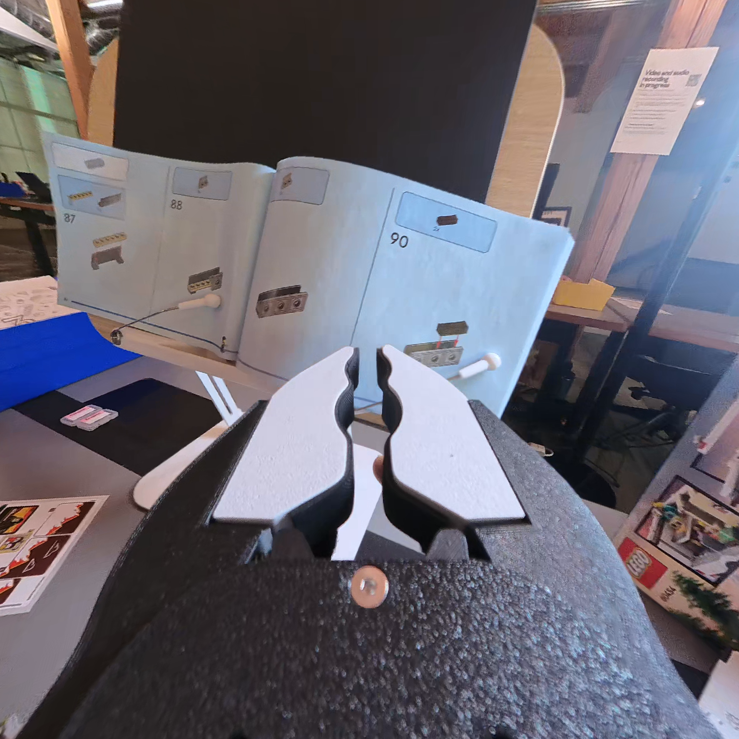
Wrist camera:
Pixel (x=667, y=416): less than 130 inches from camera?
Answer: yes
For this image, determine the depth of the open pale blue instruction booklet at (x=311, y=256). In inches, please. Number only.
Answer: 6.8
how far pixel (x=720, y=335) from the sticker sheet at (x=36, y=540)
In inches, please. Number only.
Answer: 71.5
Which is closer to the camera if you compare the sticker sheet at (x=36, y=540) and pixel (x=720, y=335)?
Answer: sticker sheet at (x=36, y=540)
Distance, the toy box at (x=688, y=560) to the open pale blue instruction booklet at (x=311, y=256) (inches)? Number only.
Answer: 13.8
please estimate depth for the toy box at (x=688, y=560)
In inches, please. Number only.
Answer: 9.3
